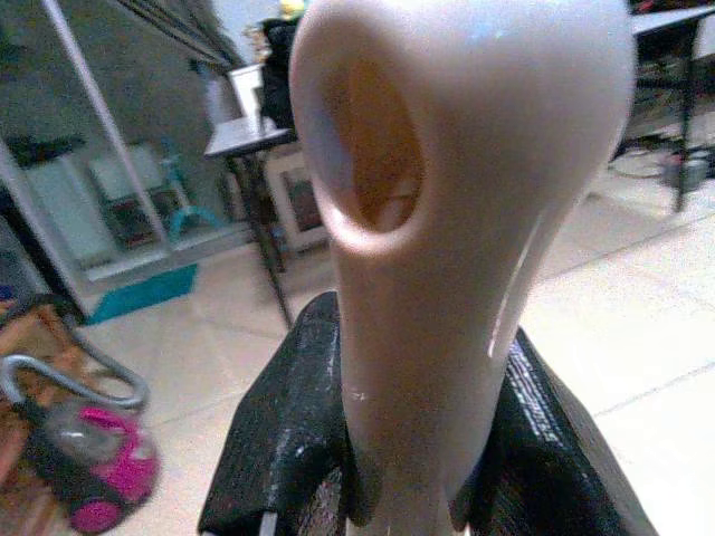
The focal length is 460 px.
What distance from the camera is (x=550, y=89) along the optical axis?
0.146ft

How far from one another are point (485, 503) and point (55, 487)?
120.2cm

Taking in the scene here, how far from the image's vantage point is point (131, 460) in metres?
1.037

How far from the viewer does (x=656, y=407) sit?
3.161ft

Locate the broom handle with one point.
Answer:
(446, 225)

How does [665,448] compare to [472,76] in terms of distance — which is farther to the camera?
[665,448]

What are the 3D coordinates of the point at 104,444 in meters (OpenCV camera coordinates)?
(-0.575, 0.392, 1.014)

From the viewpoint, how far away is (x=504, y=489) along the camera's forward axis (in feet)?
0.193

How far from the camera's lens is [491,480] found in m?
0.061

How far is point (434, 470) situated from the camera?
5.9cm

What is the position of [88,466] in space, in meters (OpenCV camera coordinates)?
(-0.586, 0.422, 0.974)

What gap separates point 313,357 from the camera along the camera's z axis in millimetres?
64

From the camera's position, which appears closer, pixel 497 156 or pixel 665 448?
pixel 497 156

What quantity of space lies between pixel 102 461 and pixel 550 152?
1.194m

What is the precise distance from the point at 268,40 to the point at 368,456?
1.198m

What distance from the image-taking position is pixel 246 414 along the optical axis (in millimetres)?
62
